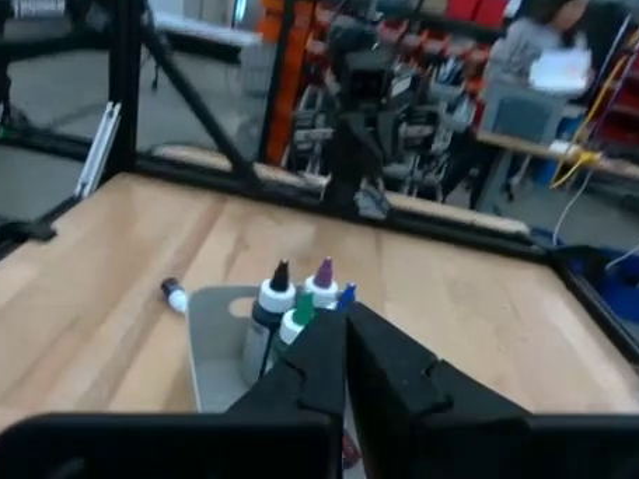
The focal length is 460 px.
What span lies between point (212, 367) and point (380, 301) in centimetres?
23.5

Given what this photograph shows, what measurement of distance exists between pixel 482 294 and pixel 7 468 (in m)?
0.64

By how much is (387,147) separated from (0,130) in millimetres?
604

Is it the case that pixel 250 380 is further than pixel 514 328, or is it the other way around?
pixel 514 328

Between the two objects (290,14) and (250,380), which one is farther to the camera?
(290,14)

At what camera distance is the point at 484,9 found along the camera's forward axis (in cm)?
188.0

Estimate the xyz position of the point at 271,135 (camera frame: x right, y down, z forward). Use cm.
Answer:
(-24.5, -52.6, 230.6)

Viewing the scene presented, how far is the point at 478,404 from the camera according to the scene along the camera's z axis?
6.2 centimetres

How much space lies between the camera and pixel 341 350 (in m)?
0.08

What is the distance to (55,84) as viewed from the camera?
9.245 ft

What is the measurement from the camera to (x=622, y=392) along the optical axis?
1.657 feet

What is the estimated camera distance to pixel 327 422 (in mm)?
37

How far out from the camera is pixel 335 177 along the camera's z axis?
0.71m

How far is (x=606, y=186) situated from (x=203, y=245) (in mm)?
3893

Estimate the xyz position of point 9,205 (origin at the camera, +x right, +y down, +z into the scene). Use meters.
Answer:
(-1.321, -0.146, 1.883)

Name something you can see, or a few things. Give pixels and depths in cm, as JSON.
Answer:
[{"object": "bin", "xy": [216, 343], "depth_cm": 39.0}, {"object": "stray bottle", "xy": [174, 294], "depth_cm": 45.2}]

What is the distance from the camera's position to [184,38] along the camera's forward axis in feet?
10.38
